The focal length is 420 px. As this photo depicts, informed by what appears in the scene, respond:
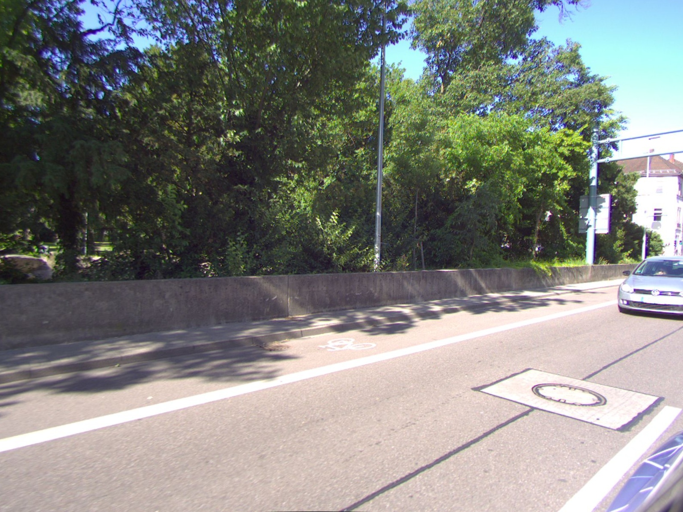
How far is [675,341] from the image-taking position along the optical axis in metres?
7.51

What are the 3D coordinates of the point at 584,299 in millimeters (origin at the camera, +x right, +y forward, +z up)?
(7493, 13590, -1301)

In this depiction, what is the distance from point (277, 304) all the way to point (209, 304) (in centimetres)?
146

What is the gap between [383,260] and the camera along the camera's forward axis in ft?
37.3

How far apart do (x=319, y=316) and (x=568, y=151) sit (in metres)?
16.8

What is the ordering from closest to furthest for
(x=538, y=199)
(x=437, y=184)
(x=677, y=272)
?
(x=677, y=272) < (x=437, y=184) < (x=538, y=199)

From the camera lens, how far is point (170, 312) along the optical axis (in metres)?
6.85

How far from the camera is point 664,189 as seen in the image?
6166 centimetres

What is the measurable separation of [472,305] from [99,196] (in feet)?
29.9

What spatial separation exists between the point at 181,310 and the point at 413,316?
508 cm

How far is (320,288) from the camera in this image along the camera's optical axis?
9.05 meters

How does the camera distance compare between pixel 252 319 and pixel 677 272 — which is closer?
pixel 252 319

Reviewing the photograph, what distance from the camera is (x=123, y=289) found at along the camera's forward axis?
20.7 feet

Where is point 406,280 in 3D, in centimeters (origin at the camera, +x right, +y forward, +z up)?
(166, 1105, -60)

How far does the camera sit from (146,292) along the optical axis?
21.5 feet

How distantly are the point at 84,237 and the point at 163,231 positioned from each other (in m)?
1.39

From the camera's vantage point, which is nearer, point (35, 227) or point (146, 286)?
point (146, 286)

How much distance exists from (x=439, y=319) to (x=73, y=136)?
319 inches

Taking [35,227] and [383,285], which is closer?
[35,227]

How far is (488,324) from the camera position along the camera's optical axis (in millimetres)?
8876

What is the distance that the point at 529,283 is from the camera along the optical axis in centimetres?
1600

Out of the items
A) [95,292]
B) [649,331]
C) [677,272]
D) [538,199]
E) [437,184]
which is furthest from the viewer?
[538,199]

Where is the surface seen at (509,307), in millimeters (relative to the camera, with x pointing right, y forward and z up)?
(4414, 11509, -1319)
